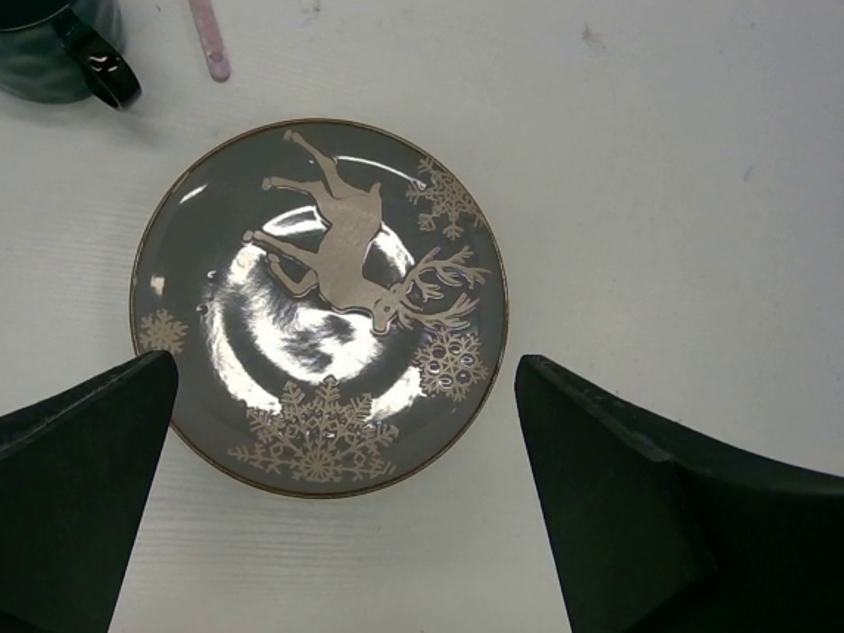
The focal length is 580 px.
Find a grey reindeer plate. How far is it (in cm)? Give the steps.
Position in the image: (318, 274)
Endpoints: (240, 137), (403, 477)
Span in the image = sqrt((403 - 240)^2 + (477 - 137)^2) = 377 px
Real span: about 21.0 cm
Depth = focal length * real span / span in the image = 580 * 21.0 / 377 = 32.3 cm
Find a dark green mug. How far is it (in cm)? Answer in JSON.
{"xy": [24, 6], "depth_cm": 31.3}
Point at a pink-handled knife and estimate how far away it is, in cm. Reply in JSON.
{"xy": [201, 3], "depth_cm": 33.9}
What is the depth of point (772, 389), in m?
0.397
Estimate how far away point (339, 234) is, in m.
0.342
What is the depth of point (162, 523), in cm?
31.1
